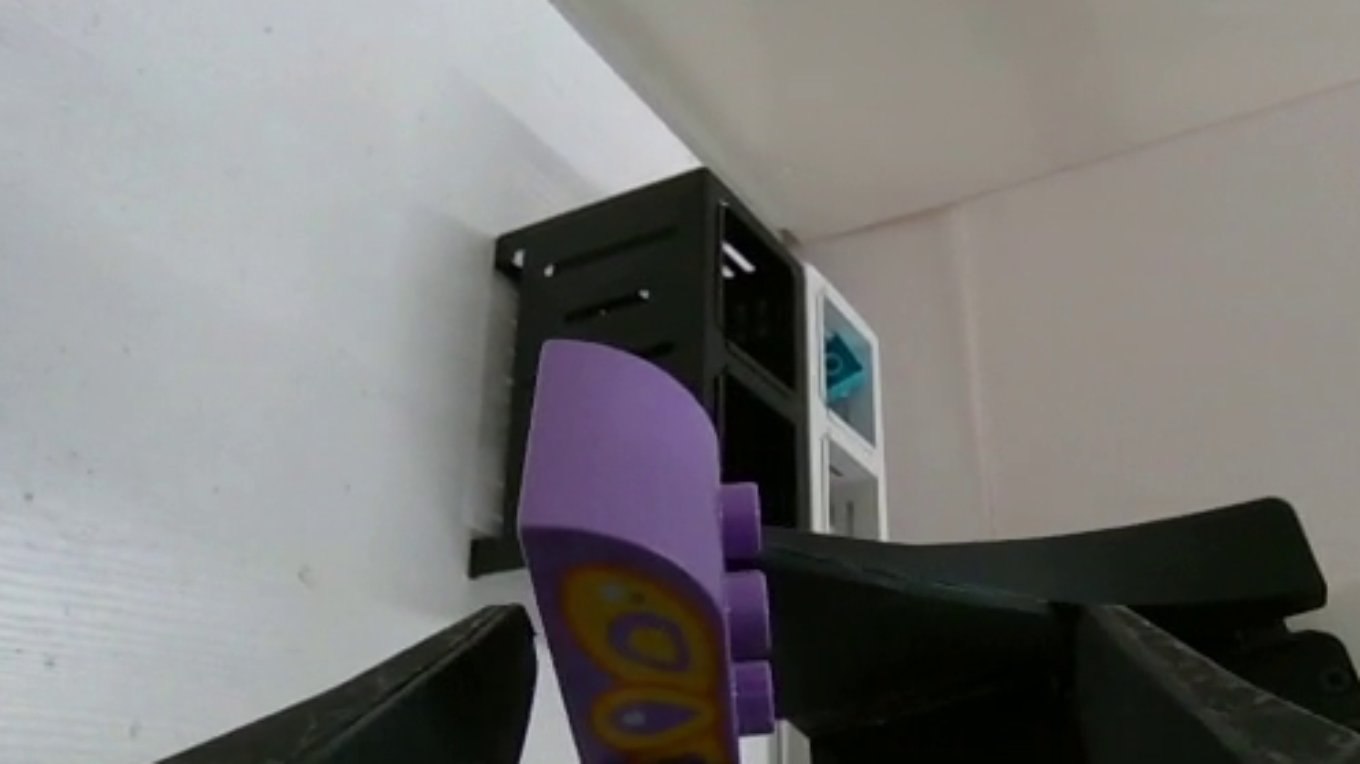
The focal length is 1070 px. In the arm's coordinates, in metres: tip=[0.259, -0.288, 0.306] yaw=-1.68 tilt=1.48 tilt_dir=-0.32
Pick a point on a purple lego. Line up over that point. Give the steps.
Purple lego: at (633, 529)
Spot straight below the gripper: left of the picture
Offset right in the picture ≈ -0.046 m, ignoring height (the point only appears right of the landing spot because of the viewpoint)
Offset up in the picture ≈ -0.005 m
Picture right, in the arm's axes = (cos(yaw), sin(yaw)) = (cos(-1.68), sin(-1.68)) = (-0.109, -0.994)
Picture up, in the arm's axes = (-sin(yaw), cos(yaw)) = (0.994, -0.109)
Move = offset right * picture right + offset up * picture up = -0.046 * (-0.109, -0.994) + (-0.005) * (0.994, -0.109) = (0.000, 0.046) m
Target = tip + move = (0.259, -0.288) + (0.000, 0.046) = (0.259, -0.242) m
Distance to move = sqrt(0.000^2 + 0.046^2) = 0.046 m
Lined up to begin with (within 0.02 m)? 0.046 >= 0.02, so no
